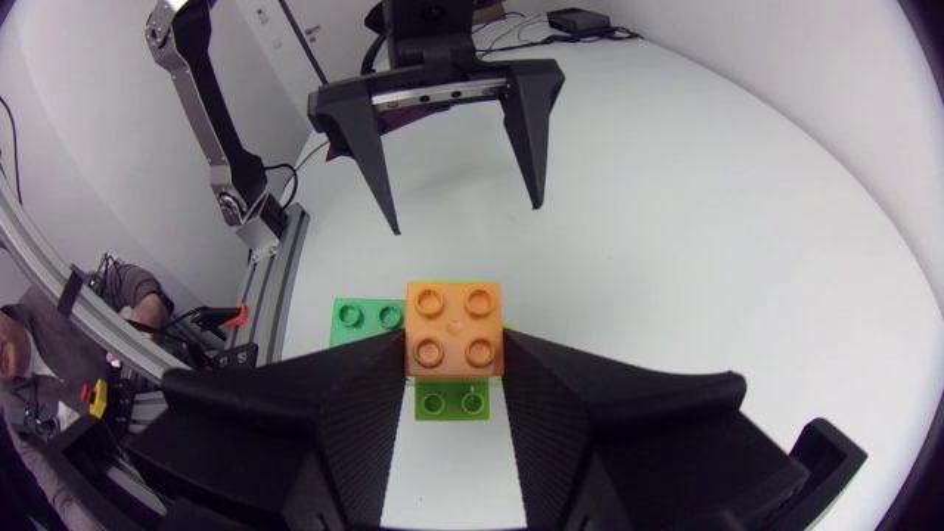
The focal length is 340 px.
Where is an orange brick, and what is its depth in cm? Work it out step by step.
Pixel: (453, 310)
Edge pixels: (406, 330), (502, 330)
Span in the image = 502 - 406 = 96 px
Actual span ~ 3.2 cm
Distance = focal length * actual span / span in the image = 340 * 3.2 / 96 = 11.3 cm
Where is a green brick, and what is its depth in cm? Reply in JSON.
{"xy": [450, 398], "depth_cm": 12.9}
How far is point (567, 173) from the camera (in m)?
0.411
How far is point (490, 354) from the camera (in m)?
0.104
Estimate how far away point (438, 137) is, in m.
0.586
